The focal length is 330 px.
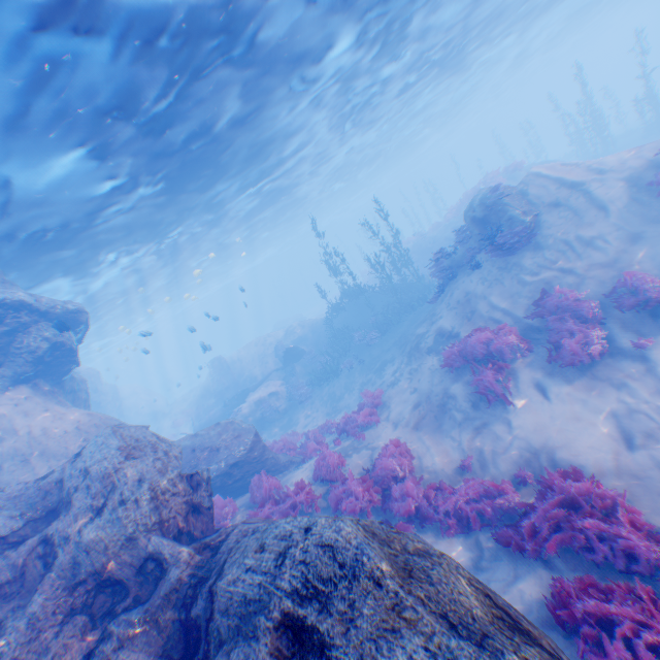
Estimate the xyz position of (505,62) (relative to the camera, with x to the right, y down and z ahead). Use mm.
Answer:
(17799, -27090, 33406)

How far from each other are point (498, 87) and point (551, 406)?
174 ft

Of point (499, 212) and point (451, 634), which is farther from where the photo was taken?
point (499, 212)

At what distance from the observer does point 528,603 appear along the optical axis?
16.1 ft

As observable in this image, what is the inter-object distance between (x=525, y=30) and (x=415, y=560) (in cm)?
3874

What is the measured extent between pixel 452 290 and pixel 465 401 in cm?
595

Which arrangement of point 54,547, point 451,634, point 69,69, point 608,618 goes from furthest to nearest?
point 69,69 > point 54,547 > point 608,618 > point 451,634

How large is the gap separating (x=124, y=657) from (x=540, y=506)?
6772 millimetres

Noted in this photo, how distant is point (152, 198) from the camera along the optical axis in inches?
621

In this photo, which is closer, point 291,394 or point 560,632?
point 560,632

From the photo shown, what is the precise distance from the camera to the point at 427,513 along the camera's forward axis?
24.4ft

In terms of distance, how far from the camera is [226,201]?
881 inches

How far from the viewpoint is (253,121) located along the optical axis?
14680 millimetres

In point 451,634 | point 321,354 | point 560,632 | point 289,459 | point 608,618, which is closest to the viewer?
point 451,634

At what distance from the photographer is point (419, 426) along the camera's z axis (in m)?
10.8

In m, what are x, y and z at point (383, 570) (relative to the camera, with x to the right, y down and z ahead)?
(0.50, 2.25, 3.08)

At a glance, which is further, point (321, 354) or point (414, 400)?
point (321, 354)

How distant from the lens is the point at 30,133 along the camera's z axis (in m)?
8.59

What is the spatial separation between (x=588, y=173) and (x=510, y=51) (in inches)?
1118

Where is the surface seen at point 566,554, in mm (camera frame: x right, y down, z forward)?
(3841, 3640, 5355)

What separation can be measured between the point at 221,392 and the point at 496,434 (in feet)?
77.2

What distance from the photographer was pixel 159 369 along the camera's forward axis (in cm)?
6475

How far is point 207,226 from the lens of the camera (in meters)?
25.0
